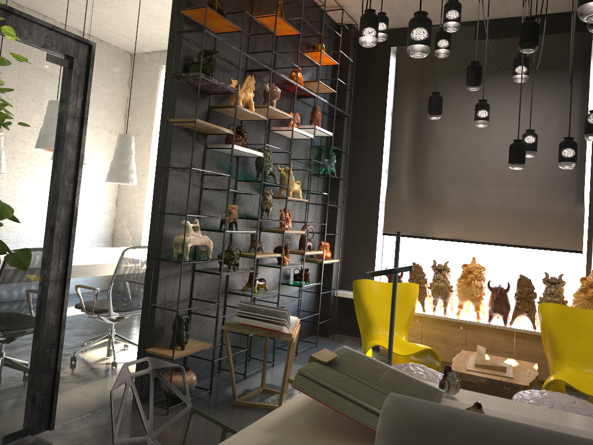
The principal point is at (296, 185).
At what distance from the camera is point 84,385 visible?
3.32m

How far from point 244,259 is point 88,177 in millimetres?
1924

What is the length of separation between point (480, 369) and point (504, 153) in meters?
2.62

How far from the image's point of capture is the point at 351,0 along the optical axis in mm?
5823

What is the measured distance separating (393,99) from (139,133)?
3.76 m

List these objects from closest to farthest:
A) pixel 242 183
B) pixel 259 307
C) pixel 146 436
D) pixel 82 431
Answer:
1. pixel 146 436
2. pixel 82 431
3. pixel 259 307
4. pixel 242 183

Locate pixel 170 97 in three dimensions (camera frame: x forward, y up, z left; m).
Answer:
(3.91, 0.67, 0.96)

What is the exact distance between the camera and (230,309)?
184 inches

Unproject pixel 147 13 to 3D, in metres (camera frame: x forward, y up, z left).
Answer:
(3.67, 1.23, 1.06)

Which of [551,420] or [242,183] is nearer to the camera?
[551,420]

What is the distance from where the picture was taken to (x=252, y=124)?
4.86 metres

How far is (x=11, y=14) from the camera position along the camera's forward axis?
9.06 feet

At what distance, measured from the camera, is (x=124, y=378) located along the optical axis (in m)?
1.94

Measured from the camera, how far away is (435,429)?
1190 millimetres

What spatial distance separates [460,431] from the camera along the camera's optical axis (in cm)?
117

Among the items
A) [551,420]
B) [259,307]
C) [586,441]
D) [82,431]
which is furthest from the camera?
[259,307]

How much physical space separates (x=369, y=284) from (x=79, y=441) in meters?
2.82

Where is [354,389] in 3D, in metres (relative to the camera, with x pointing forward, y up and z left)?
(1.51, -0.60, -0.17)

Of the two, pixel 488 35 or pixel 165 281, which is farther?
pixel 488 35

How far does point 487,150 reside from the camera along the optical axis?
5.91 m

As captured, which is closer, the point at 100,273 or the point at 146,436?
the point at 146,436

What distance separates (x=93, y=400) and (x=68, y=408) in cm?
20

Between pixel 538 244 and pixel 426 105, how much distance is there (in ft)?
6.69
